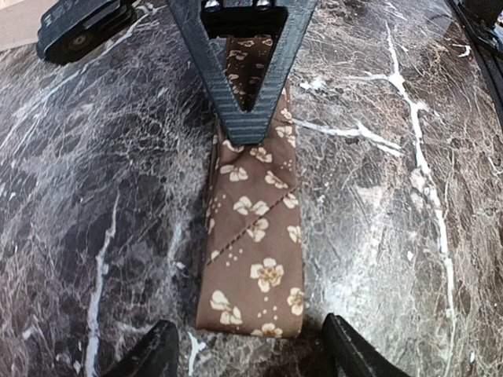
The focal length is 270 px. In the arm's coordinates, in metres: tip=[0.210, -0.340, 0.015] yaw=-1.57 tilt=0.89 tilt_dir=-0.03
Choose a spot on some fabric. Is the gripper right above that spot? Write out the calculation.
Fabric: at (252, 292)
Spot straight below the gripper: (251, 332)
Offset right in the image ≈ -0.001 m
Offset up in the image ≈ 0.014 m
Image right, in the arm's axes = (cos(yaw), sin(yaw)) = (cos(-1.57), sin(-1.57)) = (0.001, -1.000)
Image up, in the arm's axes = (-sin(yaw), cos(yaw)) = (1.000, 0.001)
Move = offset right × image right + offset up × image up = -0.001 × (0.001, -1.000) + 0.014 × (1.000, 0.001) = (0.014, 0.001) m
New position = tip + move = (0.210, -0.340) + (0.014, 0.001) = (0.224, -0.339) m
Length of the move = √(0.014² + 0.001²) = 0.014 m
Lined up (within 0.02 m)? 0.014 < 0.02, so yes
